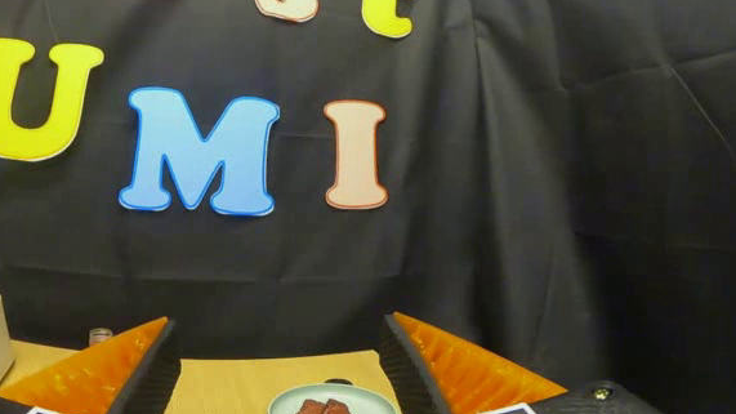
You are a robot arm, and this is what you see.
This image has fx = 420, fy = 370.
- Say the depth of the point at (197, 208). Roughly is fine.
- 0.85 m
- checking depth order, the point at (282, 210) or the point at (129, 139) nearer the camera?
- the point at (129, 139)
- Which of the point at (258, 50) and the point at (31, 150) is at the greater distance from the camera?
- the point at (258, 50)
